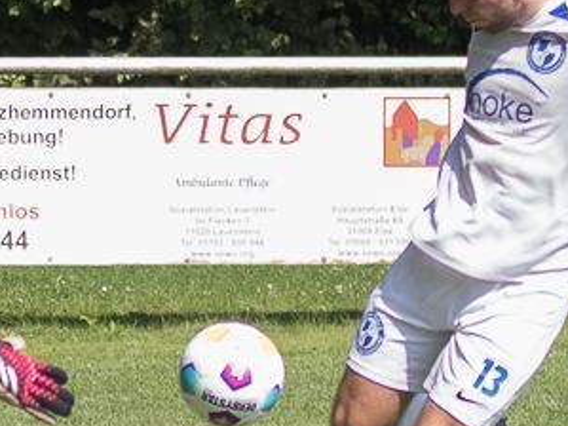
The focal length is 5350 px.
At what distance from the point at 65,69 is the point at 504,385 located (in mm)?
20238

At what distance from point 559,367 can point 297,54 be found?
818 inches

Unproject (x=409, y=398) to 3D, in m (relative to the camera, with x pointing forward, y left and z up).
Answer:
(14.96, -0.35, -0.52)

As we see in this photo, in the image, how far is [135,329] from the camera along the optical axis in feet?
114

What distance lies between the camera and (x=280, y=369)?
1546 centimetres

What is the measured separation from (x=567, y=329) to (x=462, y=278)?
20139mm

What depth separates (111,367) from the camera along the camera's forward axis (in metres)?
30.5

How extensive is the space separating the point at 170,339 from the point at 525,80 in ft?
63.7

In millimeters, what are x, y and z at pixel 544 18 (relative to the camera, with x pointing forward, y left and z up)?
(14487, -702, 526)

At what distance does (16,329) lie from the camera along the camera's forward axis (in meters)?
34.7

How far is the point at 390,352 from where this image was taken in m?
14.9

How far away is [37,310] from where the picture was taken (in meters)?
35.7

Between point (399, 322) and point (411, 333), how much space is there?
50 mm

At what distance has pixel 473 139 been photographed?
14.8 meters

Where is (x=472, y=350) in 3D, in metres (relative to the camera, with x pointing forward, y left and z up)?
(14.29, -0.50, -0.37)

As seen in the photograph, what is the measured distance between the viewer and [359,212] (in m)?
33.8

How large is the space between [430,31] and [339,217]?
18.1 metres

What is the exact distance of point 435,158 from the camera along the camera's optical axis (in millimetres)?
33957
